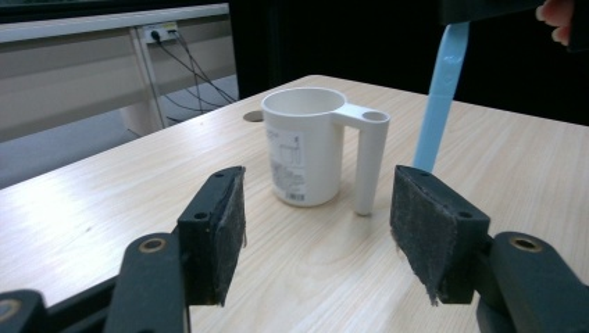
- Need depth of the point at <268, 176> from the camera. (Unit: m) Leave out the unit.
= 0.346
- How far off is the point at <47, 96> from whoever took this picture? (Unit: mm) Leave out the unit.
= 1256
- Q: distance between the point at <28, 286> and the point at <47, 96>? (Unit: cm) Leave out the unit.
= 137.9
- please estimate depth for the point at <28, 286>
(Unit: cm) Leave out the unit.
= 22.9
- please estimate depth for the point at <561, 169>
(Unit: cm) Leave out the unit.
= 33.7
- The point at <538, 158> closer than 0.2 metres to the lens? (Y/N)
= N
